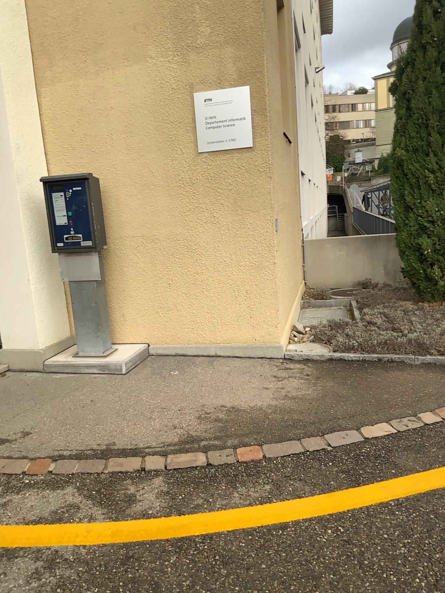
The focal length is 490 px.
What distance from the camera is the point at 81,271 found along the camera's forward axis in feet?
15.0

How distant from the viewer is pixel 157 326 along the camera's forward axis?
4.84 metres

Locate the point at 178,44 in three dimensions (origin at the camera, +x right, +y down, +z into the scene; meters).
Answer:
(-0.38, -2.17, 4.34)

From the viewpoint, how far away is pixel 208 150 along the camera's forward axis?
4434mm

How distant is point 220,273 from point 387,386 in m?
1.77

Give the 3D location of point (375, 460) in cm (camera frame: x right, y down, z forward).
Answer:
(90, 100, 288)

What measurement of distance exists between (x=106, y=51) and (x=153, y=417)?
3.27m

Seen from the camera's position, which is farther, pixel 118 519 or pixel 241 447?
pixel 241 447

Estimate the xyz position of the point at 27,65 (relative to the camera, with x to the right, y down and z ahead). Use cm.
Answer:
(-177, -206, 451)

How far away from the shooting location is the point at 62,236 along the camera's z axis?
4418 mm

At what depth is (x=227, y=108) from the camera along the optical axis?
4332 millimetres

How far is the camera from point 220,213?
453 centimetres

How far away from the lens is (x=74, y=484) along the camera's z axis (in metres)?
2.77

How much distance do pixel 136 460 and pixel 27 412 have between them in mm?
1208

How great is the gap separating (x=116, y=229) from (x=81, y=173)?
0.61m

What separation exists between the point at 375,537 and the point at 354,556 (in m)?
0.16

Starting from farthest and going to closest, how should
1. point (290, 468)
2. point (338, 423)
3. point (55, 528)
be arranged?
1. point (338, 423)
2. point (290, 468)
3. point (55, 528)

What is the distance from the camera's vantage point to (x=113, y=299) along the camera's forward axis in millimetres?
4887

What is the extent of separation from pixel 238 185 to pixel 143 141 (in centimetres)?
98

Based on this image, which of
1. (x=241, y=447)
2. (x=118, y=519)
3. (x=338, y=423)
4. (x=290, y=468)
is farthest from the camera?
(x=338, y=423)

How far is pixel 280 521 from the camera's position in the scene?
7.73 feet

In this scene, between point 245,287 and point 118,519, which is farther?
point 245,287
